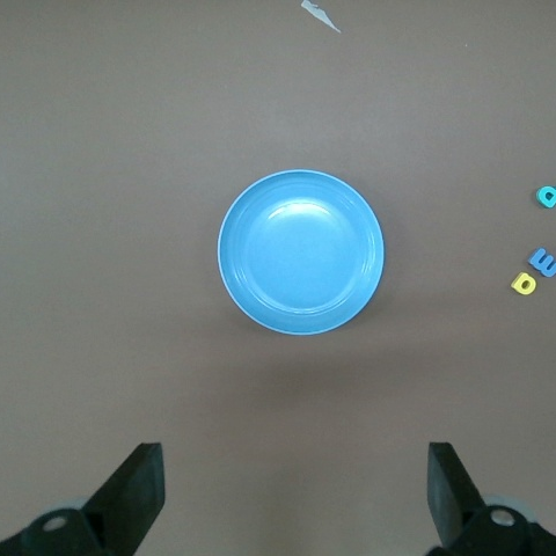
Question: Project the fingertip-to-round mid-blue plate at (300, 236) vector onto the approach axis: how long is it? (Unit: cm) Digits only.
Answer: 39.4

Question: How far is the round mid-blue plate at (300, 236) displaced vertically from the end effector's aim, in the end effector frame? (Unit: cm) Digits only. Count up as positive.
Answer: +8.4

